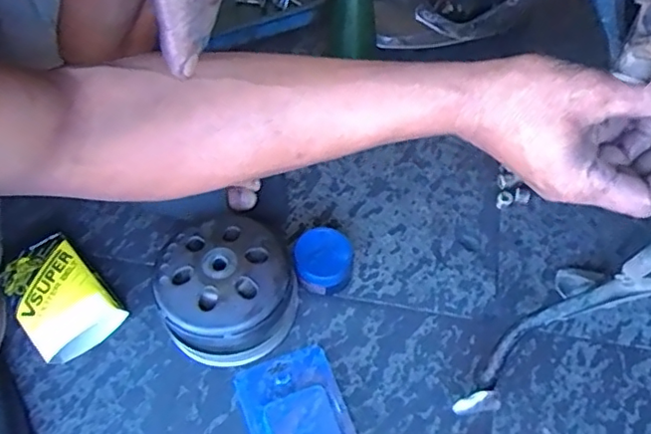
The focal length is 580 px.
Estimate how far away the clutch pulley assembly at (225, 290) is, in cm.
57.3
